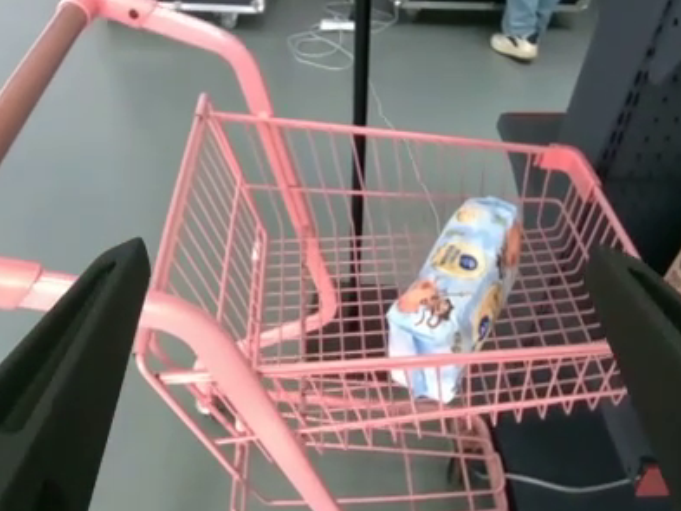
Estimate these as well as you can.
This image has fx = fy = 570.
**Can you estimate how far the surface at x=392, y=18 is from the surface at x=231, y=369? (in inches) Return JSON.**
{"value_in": 102.0}

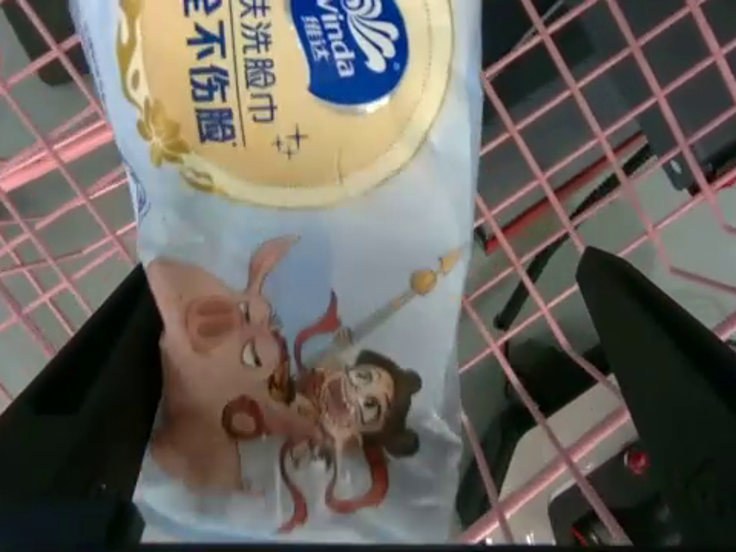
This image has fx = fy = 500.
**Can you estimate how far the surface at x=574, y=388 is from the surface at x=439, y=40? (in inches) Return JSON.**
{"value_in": 25.3}

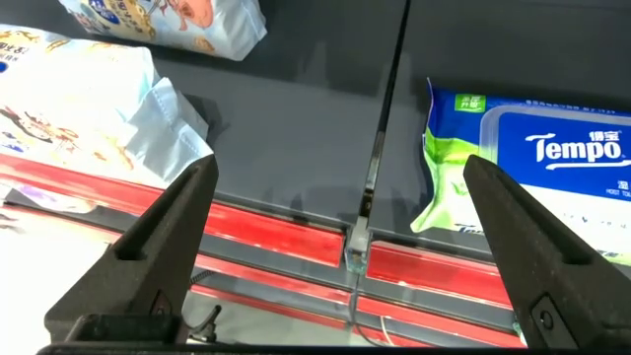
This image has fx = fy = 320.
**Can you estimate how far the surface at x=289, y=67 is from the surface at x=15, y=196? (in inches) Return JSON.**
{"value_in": 33.9}

